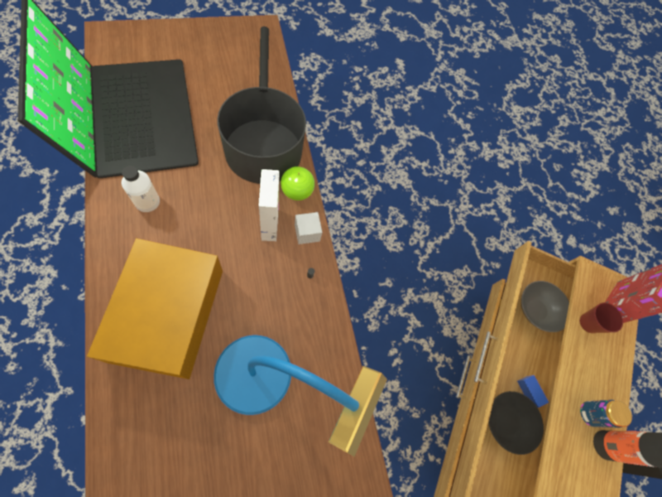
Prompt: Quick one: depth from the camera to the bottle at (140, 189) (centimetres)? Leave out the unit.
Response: 83.6

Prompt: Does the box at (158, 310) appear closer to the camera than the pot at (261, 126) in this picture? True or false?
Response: true

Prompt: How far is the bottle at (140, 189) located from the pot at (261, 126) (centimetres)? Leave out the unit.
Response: 35.7

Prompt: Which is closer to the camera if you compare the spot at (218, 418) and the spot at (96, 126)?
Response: spot at (218, 418)

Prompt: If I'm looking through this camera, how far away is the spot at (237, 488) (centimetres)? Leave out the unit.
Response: 73.3

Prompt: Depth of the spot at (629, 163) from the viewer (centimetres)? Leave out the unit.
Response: 221.0

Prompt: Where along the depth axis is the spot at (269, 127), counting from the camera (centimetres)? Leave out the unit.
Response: 104.3

